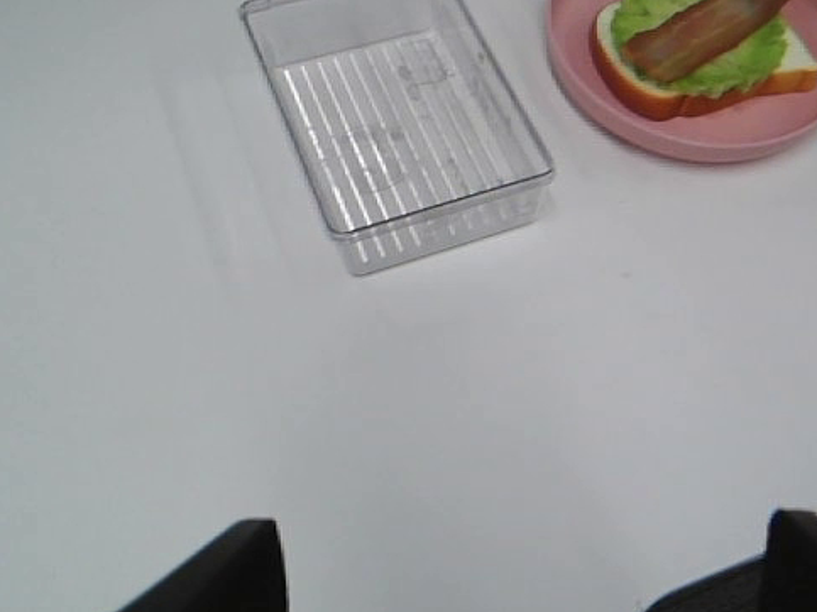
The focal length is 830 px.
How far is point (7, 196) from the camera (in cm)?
49.4
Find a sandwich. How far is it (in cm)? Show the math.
Pixel: (680, 51)
Edges: (592, 52), (811, 52)
Span in the image = 811 - 592 = 219 px
True span: about 14.4 cm
Distance = focal length * true span / span in the image = 830 * 14.4 / 219 = 54.6 cm
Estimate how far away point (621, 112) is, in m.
0.547
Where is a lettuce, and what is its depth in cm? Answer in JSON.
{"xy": [755, 51], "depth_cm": 54.8}
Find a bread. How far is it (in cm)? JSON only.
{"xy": [653, 102], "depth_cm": 53.7}
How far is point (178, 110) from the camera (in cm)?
53.2
